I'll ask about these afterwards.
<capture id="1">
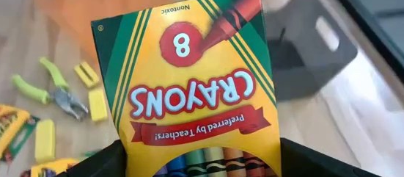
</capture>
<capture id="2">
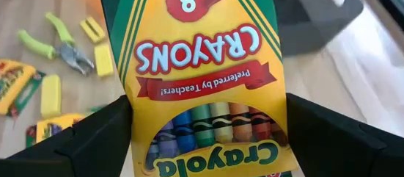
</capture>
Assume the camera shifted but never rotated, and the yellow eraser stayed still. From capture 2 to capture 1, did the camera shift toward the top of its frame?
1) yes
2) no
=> 1) yes
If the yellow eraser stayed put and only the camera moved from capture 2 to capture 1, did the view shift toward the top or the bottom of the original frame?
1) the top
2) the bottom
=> 1) the top
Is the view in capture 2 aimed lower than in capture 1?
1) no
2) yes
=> 2) yes
